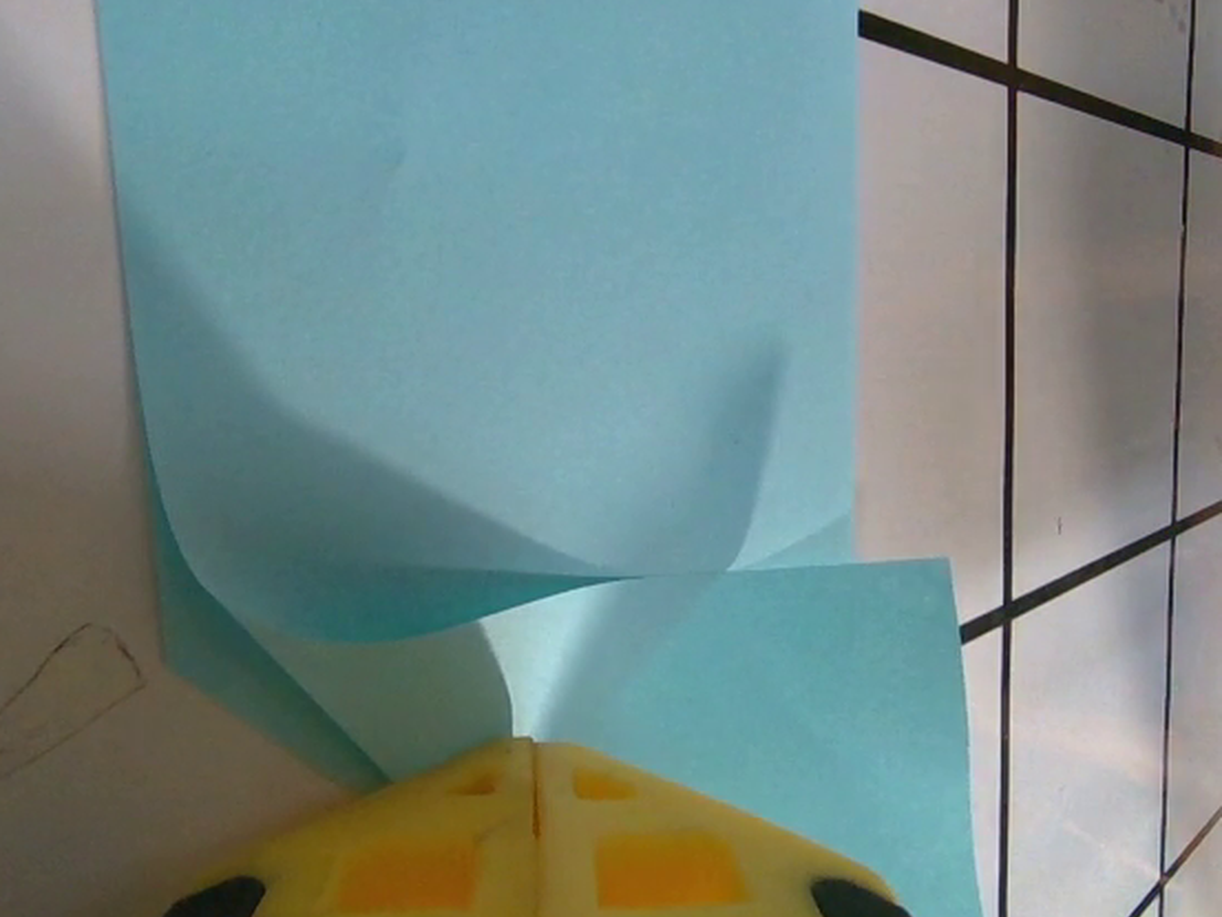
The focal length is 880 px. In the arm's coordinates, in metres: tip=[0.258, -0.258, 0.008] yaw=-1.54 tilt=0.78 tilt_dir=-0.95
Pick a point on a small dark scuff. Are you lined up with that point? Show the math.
Small dark scuff: pixel (89, 672)
Going straight down, the gripper lands at: (512, 781)
Gap right in the image ≈ -0.041 m
Gap up in the image ≈ 0.020 m
Image right, in the arm's axes = (cos(yaw), sin(yaw)) = (cos(-1.54), sin(-1.54)) = (0.031, -1.000)
Image up, in the arm's axes = (-sin(yaw), cos(yaw)) = (1.000, 0.031)
Move = gap right × image right + gap up × image up = -0.041 × (0.031, -1.000) + 0.020 × (1.000, 0.031) = (0.019, 0.042) m
Goal = tip + move = (0.258, -0.258) + (0.019, 0.042) = (0.277, -0.216) m
Length of the move = √(0.019² + 0.042²) = 0.046 m
Lined up (within 0.02 m)? 0.046 ≥ 0.02, so no
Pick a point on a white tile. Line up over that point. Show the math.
White tile: pixel (1101, 186)
Going straight down, the gripper lands at: (512, 781)
Gap right in the image ≈ 0.159 m
Gap up in the image ≈ 0.089 m
Image right, in the arm's axes = (cos(yaw), sin(yaw)) = (cos(-1.54), sin(-1.54)) = (0.031, -1.000)
Image up, in the arm's axes = (-sin(yaw), cos(yaw)) = (1.000, 0.031)
Move = gap right × image right + gap up × image up = 0.159 × (0.031, -1.000) + 0.089 × (1.000, 0.031) = (0.094, -0.156) m
Goal = tip + move = (0.258, -0.258) + (0.094, -0.156) = (0.352, -0.414) m
Length of the move = √(0.094² + (-0.156)²) = 0.182 m
Lined up before the move (within 0.02 m)? 0.182 ≥ 0.02, so no
